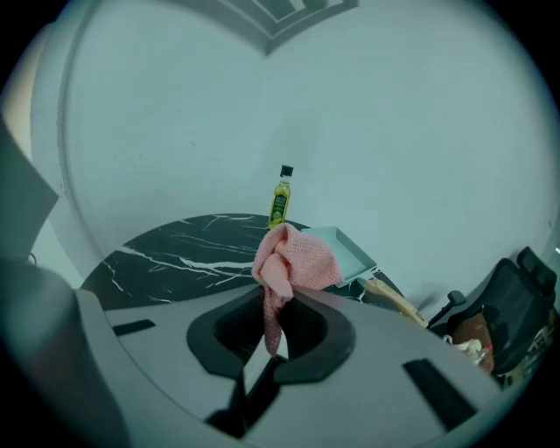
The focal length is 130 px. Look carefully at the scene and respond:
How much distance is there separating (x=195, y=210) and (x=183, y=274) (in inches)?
19.83

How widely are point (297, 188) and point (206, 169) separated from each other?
494mm

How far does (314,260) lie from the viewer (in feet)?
0.33

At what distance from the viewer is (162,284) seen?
0.645ft

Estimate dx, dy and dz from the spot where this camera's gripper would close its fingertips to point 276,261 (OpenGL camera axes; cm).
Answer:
(0.5, 2.2, 0.7)

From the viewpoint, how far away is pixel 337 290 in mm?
272

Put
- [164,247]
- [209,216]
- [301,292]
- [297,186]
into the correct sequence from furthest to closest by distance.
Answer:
[297,186]
[209,216]
[164,247]
[301,292]

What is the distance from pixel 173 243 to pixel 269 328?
1.111ft

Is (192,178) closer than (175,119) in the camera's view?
No

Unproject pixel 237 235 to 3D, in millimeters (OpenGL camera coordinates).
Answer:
(-121, -44, -380)

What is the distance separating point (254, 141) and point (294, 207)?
1.571 ft

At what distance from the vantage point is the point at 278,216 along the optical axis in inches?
16.42

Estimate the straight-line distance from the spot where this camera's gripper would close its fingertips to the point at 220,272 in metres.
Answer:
0.20

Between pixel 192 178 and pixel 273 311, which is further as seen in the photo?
pixel 192 178

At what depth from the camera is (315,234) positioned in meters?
0.42

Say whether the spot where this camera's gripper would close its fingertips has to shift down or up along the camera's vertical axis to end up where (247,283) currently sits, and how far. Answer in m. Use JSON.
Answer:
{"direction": "down", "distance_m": 0.077}

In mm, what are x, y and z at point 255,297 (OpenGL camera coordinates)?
(-15, -52, -81)

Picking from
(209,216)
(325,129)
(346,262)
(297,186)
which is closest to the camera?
(346,262)

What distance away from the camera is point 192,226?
0.37 m

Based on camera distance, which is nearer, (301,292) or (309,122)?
(301,292)

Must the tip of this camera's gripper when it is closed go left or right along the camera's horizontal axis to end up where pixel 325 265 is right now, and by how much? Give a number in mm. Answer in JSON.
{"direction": "right", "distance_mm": 46}

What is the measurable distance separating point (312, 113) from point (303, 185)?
373mm

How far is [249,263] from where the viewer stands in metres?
0.30

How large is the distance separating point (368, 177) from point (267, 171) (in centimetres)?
55.1

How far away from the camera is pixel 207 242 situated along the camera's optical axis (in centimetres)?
32.8

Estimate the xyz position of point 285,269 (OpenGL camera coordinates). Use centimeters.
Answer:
(0.6, -3.8, -9.9)

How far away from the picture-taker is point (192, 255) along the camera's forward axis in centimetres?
28.2
